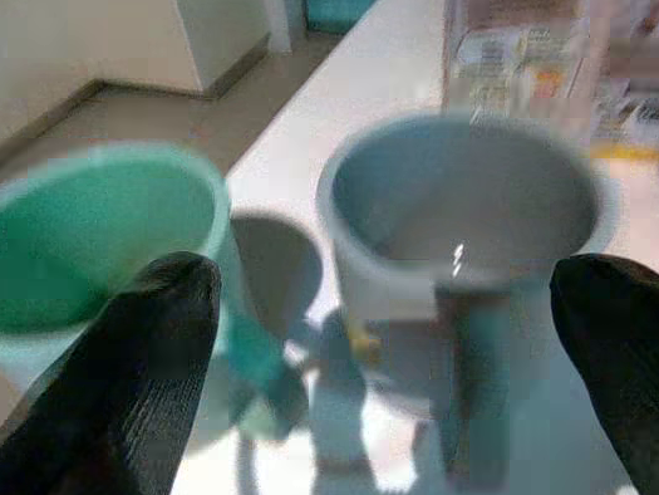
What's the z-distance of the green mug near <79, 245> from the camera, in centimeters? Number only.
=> 18
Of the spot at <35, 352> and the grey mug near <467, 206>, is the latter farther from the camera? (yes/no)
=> yes
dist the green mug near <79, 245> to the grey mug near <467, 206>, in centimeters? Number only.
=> 14
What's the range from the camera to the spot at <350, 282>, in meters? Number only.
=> 0.14
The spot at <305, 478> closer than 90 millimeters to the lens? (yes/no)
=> no
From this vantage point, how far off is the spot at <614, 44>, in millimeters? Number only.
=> 212
